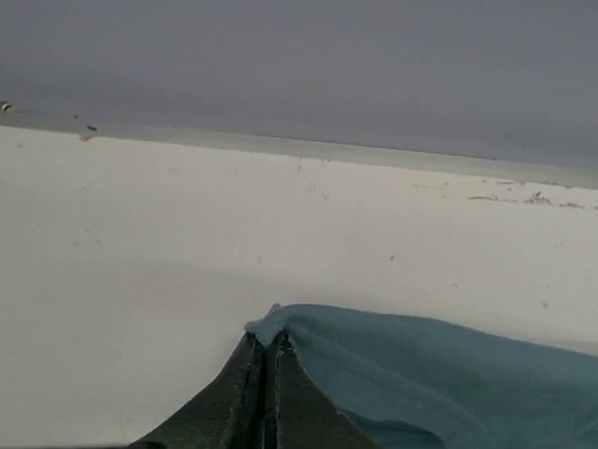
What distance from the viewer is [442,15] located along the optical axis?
0.978 ft

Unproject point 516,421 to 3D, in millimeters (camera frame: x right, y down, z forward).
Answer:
(128, 116, 301)

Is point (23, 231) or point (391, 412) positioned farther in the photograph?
point (23, 231)

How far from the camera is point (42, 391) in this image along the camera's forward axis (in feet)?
0.955

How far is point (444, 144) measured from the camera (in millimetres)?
395

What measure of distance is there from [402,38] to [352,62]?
0.111 ft

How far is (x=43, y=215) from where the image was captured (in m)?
0.343

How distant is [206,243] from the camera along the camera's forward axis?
34.3 cm

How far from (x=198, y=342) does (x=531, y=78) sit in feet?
0.867

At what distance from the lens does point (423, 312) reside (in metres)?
0.333

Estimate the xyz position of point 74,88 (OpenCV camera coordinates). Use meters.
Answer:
(-0.156, -0.095, 0.369)

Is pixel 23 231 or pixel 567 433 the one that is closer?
pixel 567 433

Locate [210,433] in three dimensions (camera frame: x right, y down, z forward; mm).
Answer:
(-14, 33, 80)

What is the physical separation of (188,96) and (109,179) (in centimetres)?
7.9

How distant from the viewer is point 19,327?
0.307 meters

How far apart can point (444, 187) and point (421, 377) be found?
0.144 meters

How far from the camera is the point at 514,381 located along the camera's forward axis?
0.304 meters

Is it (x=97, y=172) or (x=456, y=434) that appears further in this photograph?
(x=97, y=172)

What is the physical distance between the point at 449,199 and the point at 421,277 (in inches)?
2.63

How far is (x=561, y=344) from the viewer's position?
0.330m

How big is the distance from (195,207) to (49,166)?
106mm
